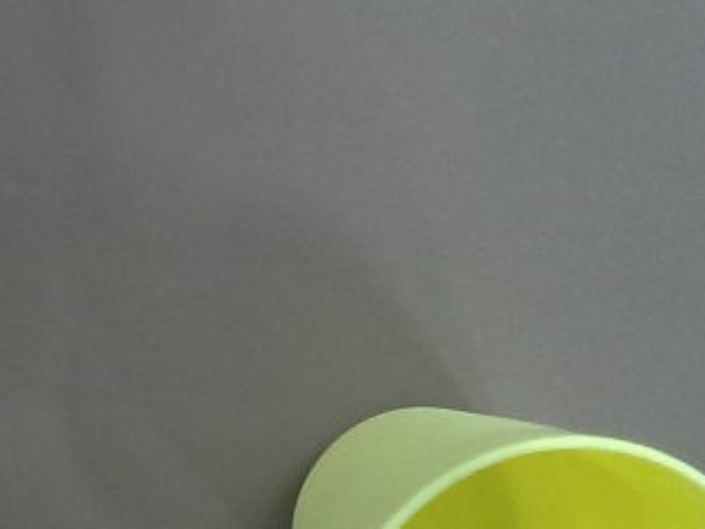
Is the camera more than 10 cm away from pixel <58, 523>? yes
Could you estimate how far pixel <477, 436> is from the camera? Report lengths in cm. Somewhere near 18 cm.
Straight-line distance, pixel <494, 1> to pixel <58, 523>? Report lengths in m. Straight line: 0.15 m.
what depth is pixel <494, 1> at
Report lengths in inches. Approximately 9 in.
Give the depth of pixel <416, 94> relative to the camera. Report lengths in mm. 237 mm or so.
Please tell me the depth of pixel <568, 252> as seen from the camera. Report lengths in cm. The depth is 25 cm.
